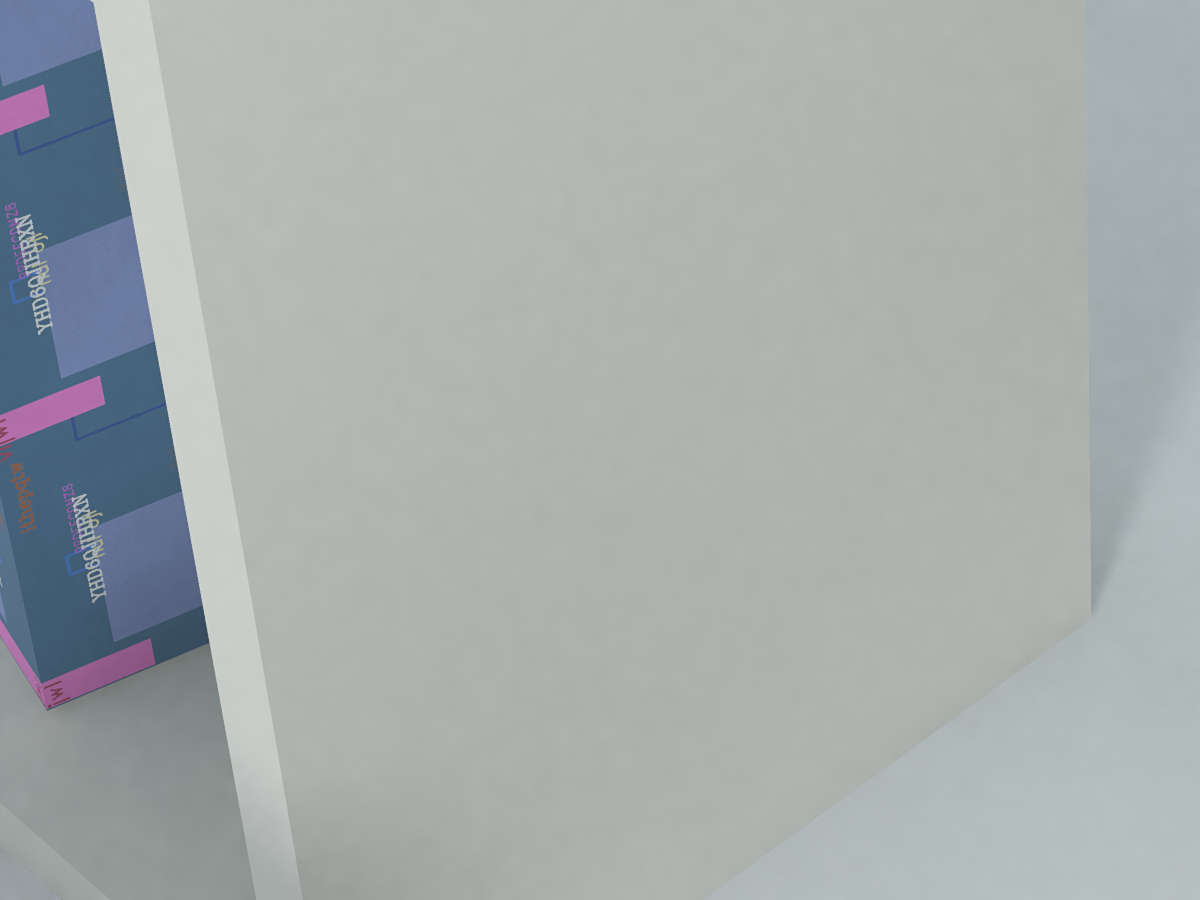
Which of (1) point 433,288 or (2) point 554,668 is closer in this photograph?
(1) point 433,288

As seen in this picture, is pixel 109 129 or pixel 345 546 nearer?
pixel 345 546

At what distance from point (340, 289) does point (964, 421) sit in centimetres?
18.7

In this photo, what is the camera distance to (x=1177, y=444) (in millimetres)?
1093

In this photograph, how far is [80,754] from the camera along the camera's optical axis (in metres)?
1.028

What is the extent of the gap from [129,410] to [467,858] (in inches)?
4.69

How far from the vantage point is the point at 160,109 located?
0.792 m

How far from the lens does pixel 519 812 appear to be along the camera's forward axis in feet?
3.118

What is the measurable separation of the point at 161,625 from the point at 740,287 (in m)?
0.180

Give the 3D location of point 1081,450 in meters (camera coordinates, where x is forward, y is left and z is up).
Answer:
(1.022, -0.097, 0.000)

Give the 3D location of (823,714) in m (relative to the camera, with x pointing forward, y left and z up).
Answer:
(1.005, -0.044, -0.052)

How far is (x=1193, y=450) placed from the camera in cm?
109.1

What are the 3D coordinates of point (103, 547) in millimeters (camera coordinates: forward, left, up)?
(1016, 99, -20)

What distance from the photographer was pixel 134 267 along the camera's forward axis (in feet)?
3.199

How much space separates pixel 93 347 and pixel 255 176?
178mm

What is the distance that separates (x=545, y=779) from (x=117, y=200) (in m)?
0.136

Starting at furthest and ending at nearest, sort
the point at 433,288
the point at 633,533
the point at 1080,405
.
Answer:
1. the point at 1080,405
2. the point at 633,533
3. the point at 433,288

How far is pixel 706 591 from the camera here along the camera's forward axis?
95.6 centimetres

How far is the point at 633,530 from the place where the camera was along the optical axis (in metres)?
0.930

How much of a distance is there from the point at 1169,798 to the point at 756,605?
106 millimetres

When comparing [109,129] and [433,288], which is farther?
[109,129]

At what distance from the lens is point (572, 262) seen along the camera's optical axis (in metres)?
0.878

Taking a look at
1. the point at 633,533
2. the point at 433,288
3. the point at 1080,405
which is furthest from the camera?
the point at 1080,405
